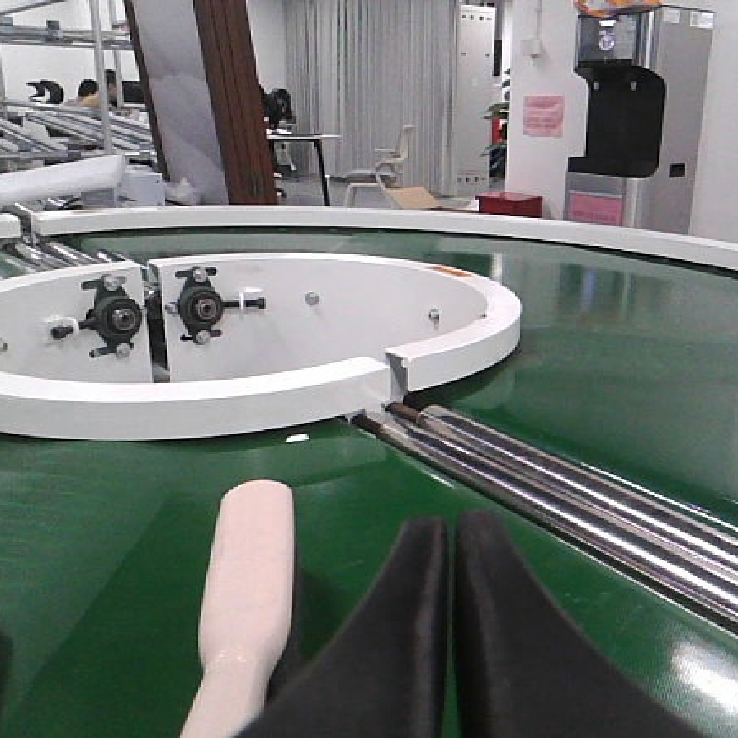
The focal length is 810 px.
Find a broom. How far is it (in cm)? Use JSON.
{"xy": [245, 595], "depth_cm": 33.8}
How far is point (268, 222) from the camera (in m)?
1.667
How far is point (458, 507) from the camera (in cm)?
53.5
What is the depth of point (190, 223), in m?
1.608
